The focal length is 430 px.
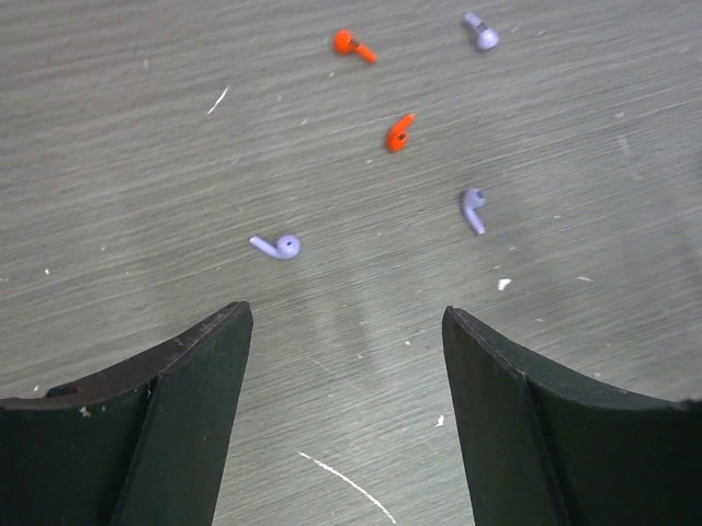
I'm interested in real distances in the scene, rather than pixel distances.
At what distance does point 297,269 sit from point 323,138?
95 mm

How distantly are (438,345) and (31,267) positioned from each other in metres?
0.272

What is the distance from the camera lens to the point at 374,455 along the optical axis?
0.936ft

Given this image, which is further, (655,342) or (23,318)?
(655,342)

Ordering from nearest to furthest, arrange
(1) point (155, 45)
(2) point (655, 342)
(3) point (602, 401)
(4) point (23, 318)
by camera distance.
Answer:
1. (3) point (602, 401)
2. (4) point (23, 318)
3. (1) point (155, 45)
4. (2) point (655, 342)

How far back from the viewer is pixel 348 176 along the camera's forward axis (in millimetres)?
305

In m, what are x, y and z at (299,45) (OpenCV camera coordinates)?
(-0.037, -0.160, 0.312)

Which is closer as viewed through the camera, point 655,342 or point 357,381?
point 357,381

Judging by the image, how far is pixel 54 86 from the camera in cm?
28.6

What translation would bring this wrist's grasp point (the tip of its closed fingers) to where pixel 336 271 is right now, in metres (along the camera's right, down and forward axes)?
(-0.008, -0.013, 0.147)

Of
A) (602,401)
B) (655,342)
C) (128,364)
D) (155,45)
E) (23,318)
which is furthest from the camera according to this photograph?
(655,342)

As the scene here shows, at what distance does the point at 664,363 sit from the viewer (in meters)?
0.319

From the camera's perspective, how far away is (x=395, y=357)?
294mm

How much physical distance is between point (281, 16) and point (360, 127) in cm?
10.1

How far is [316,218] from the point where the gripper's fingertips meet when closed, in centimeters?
15.8

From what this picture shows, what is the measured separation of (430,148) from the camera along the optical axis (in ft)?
1.035

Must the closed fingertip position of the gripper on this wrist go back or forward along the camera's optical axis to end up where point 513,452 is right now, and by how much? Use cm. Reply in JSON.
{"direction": "back", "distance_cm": 6.5}

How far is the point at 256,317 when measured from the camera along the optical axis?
0.286 metres

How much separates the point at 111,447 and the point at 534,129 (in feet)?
1.129

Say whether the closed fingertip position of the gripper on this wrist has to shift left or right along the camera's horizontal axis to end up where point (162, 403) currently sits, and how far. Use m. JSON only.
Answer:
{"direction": "left", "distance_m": 0.033}

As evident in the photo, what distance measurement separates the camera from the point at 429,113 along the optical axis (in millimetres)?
318

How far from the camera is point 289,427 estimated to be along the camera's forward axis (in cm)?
28.0

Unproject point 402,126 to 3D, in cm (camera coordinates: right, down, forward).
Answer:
(3.7, -9.9, 30.9)

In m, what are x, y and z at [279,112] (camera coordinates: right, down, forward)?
(-0.051, -0.108, 0.304)

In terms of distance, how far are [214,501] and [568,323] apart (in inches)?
11.06

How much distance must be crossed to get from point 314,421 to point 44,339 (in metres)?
0.178

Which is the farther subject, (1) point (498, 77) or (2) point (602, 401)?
(1) point (498, 77)
